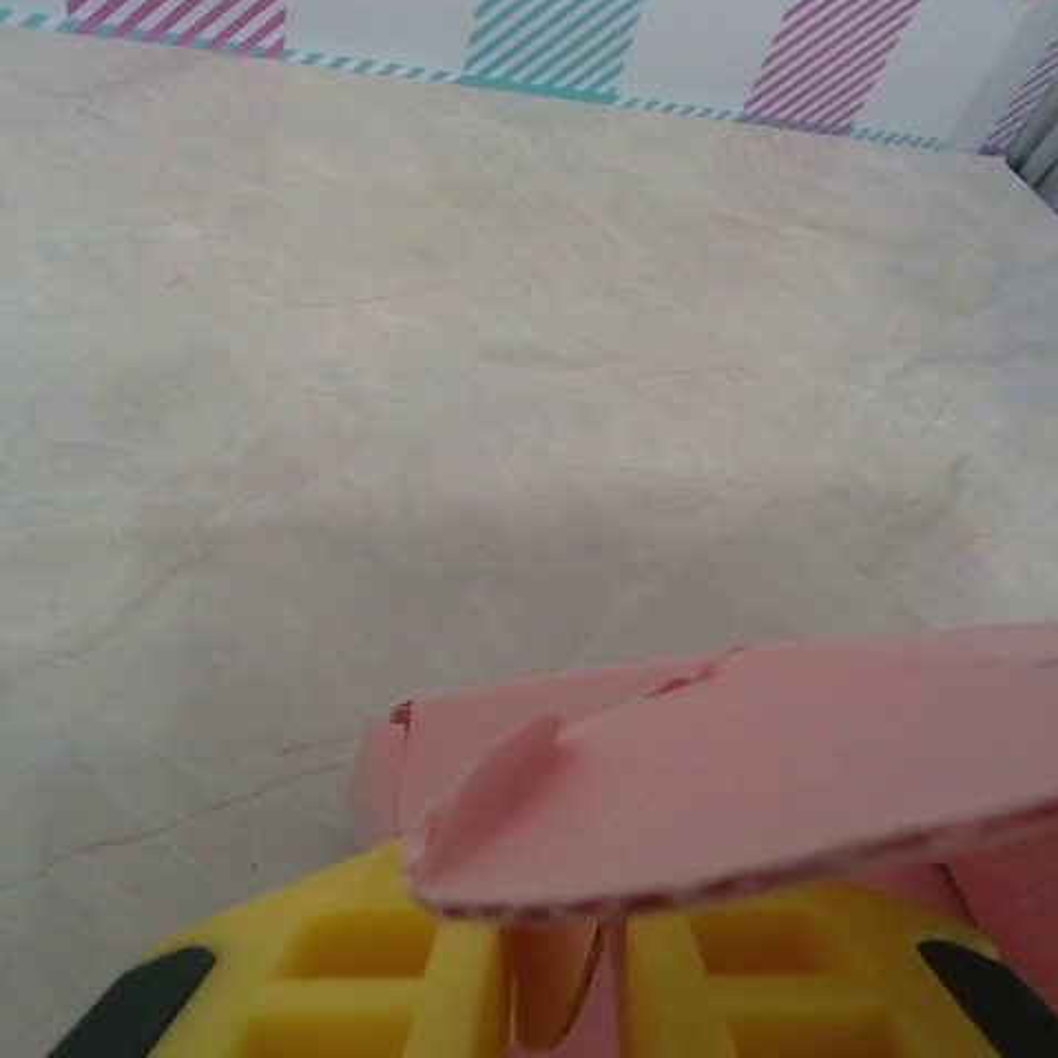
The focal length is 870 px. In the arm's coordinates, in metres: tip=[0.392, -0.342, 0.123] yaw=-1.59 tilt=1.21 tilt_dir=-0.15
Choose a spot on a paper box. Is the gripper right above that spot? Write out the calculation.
Paper box: at (855, 771)
Spot straight below the gripper: (385, 1050)
Gap right in the image: about 0.006 m
Gap up in the image: about -0.009 m, ignoring height (the point only appears above the landing spot because of the viewpoint)
Image right, in the arm's axes = (cos(yaw), sin(yaw)) = (cos(-1.59), sin(-1.59)) = (-0.019, -1.000)
Image up, in the arm's axes = (-sin(yaw), cos(yaw)) = (1.000, -0.019)
Move = gap right * image right + gap up * image up = 0.006 * (-0.019, -1.000) + (-0.009) * (1.000, -0.019) = (-0.009, -0.006) m
New position = tip + move = (0.392, -0.342) + (-0.009, -0.006) = (0.383, -0.348) m
Distance to move = sqrt((-0.009)^2 + (-0.006)^2) = 0.011 m
Lined up (within 0.02 m)? 0.011 < 0.02, so yes
